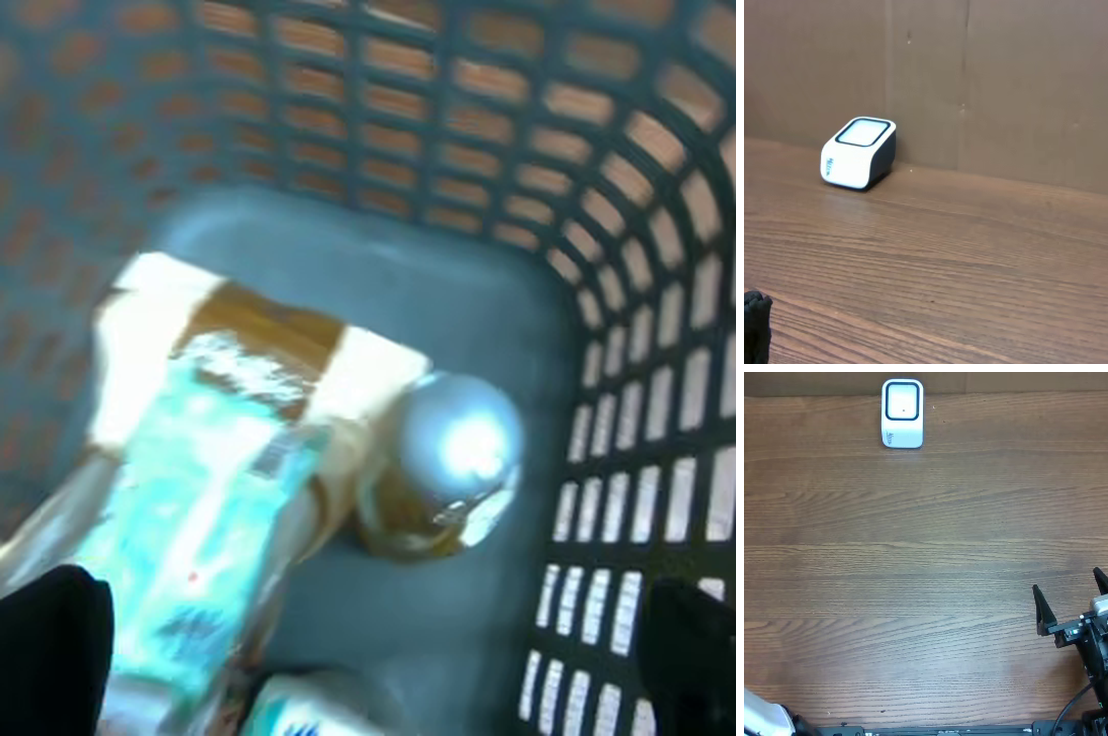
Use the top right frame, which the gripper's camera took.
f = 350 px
Can you estimate how wide the scanner located at [859, 153] actually is?
A. 23.3 centimetres
B. 11.6 centimetres
Answer: B. 11.6 centimetres
Guess how far the scanner located at [859, 153] is from the lens.
A. 12.0 centimetres
B. 54.0 centimetres
C. 25.5 centimetres
D. 114.7 centimetres
Answer: B. 54.0 centimetres
